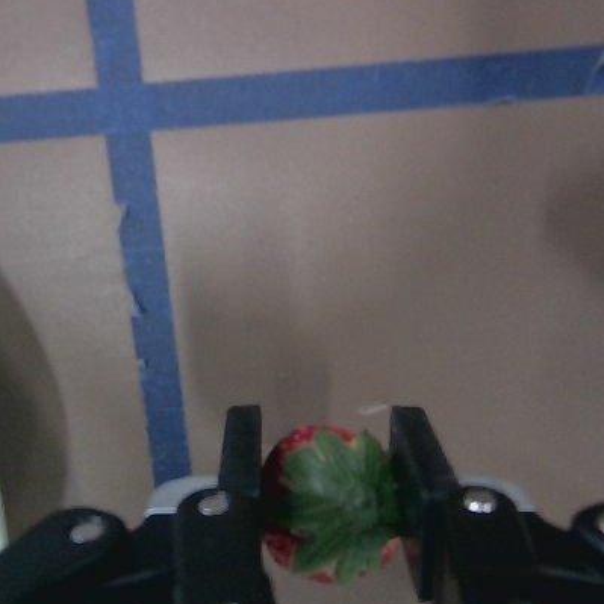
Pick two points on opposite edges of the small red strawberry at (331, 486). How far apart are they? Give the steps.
Actual size ≈ 3.0 cm
Opposite edges: (331, 427), (331, 582)
Apparent size = 582 − 427 = 155 px
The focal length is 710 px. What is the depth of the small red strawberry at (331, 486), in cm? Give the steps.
Depth = focal length × actual size / apparent size = 710 × 3.0 / 155 = 13.7 cm
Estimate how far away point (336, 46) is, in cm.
17.7
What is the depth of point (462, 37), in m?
0.174
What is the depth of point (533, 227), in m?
0.187
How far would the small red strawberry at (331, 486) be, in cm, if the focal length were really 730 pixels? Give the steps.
Depth = focal length × actual size / apparent size = 730 × 3.0 / 155 = 14.1 cm
